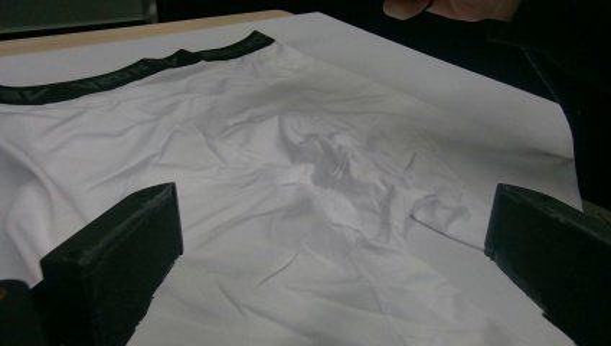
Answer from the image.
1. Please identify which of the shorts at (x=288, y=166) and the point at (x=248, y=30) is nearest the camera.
shorts at (x=288, y=166)
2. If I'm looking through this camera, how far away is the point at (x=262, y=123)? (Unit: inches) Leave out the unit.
11.3
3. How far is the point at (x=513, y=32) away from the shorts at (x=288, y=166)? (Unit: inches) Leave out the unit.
8.9
